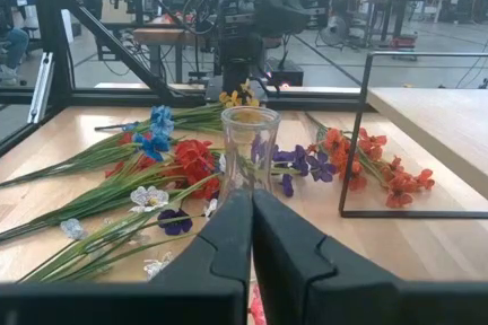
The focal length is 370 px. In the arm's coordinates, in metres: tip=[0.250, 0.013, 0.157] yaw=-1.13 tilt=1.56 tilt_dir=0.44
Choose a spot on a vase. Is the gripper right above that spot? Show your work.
Vase: pixel (250, 122)
Where the gripper would land: below the image
Gap right in the image ≈ 0.012 m
Gap up in the image ≈ 0.179 m
Image right, in the arm's axes = (cos(yaw), sin(yaw)) = (cos(-1.13), sin(-1.13)) = (0.427, -0.904)
Image up, in the arm's axes = (-sin(yaw), cos(yaw)) = (0.904, 0.427)
Move = gap right · image right + gap up · image up = 0.012 · (0.427, -0.904) + 0.179 · (0.904, 0.427) = (0.167, 0.066) m
Goal = tip + move = (0.250, 0.013) + (0.167, 0.066) = (0.417, 0.079) m
Length of the move = √(0.167² + 0.066²) = 0.180 m
Lined up (within 0.02 m)? 0.180 ≥ 0.02, so no
